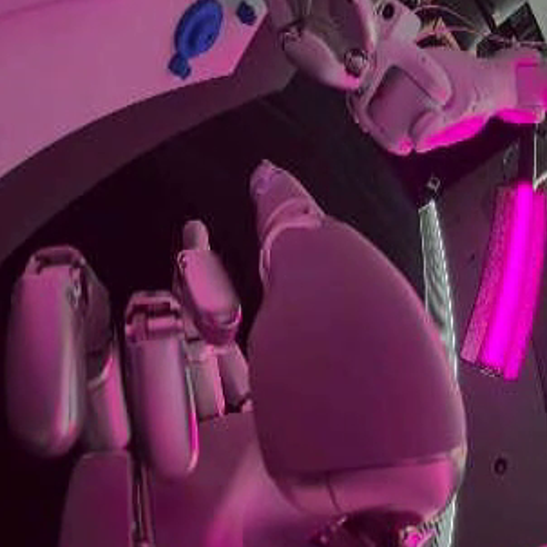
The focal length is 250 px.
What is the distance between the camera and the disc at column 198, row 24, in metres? Around 0.187 m.
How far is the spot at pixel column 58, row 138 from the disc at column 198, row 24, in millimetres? ~158 mm
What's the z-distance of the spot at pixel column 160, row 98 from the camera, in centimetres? Roughly 26.5 cm.
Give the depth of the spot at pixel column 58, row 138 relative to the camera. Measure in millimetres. About 153 mm.
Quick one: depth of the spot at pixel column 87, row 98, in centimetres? Looks like 15.5 cm.
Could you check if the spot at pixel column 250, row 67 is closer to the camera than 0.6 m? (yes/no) Yes.
